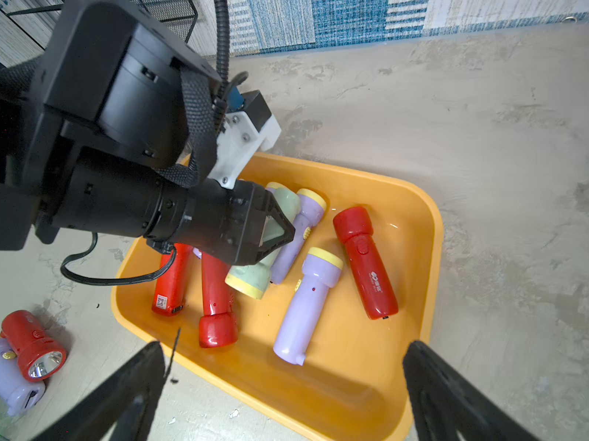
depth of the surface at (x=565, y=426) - 0.24 m
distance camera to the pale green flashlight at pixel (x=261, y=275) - 0.28 m
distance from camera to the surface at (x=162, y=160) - 0.15 m
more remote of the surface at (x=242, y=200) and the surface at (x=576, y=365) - the surface at (x=576, y=365)
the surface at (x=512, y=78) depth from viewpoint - 0.40 m
